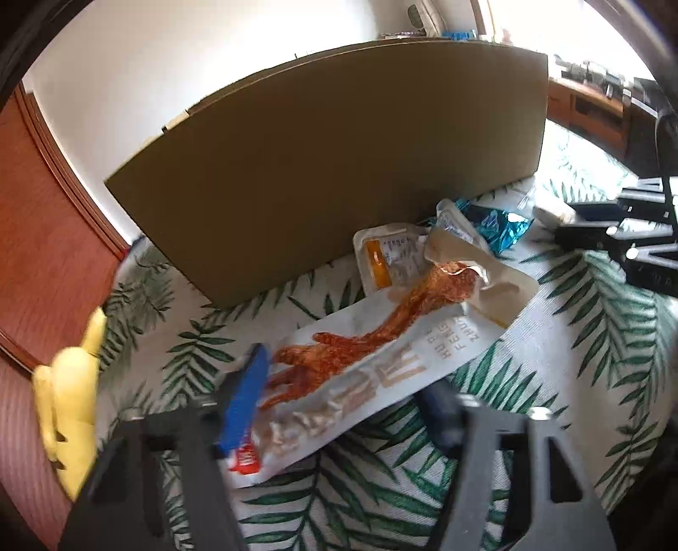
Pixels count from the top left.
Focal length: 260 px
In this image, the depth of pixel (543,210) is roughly 138 millimeters.
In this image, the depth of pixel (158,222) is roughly 108 millimeters.
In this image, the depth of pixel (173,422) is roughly 62 millimeters.
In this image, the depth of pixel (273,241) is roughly 146 millimeters.
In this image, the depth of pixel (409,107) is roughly 108 millimeters.
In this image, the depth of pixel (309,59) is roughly 233 millimeters.
